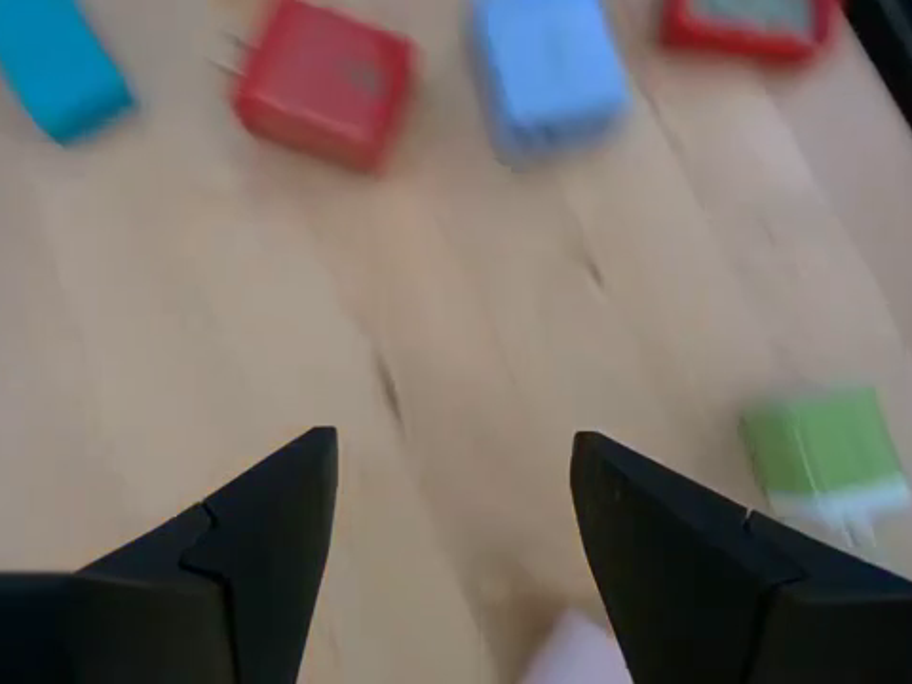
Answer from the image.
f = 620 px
Give the horizontal offset in the image from the fingertips to the pale pink block near column 570, row 654. [metres] -> Approximately 0.050 m right.
how far till the fingertips are even with the pale pink block near column 570, row 654
[metres] -> Around 0.066 m to go.
Measure the sideways offset of the green block near column 817, row 453 from the jaws. [metres] -> From here, 0.123 m right.
